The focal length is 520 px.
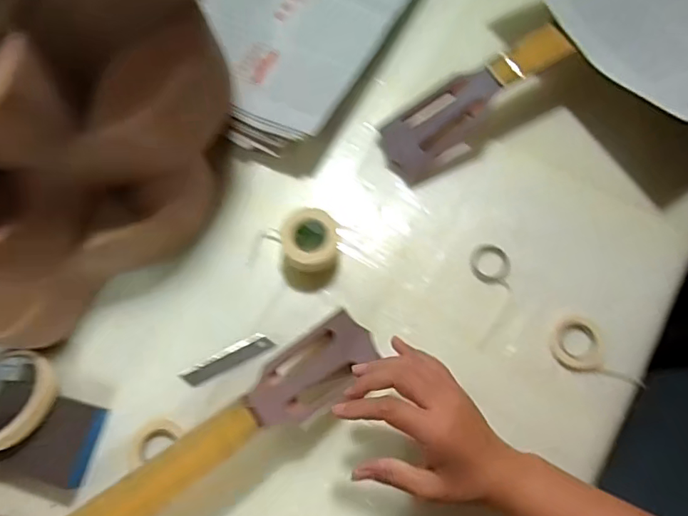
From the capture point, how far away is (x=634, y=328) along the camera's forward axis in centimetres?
49.3

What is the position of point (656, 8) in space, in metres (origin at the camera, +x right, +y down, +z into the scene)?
(0.309, -0.246, 0.518)

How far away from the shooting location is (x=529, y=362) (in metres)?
0.48

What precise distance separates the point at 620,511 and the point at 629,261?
254 millimetres

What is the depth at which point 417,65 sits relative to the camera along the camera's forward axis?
0.58 metres

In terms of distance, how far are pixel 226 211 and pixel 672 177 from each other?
0.45 m

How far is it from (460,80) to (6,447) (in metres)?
0.54

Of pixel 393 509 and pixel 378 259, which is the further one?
pixel 378 259

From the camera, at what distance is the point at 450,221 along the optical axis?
0.53 metres

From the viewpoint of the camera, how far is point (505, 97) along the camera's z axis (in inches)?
20.43

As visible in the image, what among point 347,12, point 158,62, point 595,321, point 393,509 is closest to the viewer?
point 158,62

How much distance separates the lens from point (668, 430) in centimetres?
113.5

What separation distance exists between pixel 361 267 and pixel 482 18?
332 millimetres

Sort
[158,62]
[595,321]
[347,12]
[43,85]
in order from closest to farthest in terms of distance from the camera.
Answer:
[43,85] < [158,62] < [595,321] < [347,12]

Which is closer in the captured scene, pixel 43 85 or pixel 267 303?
pixel 43 85

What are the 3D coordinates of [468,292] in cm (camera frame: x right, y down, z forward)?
(12.1, 3.3, 50.2)

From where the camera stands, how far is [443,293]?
50.1cm

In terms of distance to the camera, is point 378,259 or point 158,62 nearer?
point 158,62

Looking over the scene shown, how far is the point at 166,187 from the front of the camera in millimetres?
468

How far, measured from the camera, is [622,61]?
0.50m

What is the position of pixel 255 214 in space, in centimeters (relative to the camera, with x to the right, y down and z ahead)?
(-9.1, -4.5, 52.6)

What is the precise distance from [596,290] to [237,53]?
1.445 ft

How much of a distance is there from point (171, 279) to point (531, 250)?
357 mm
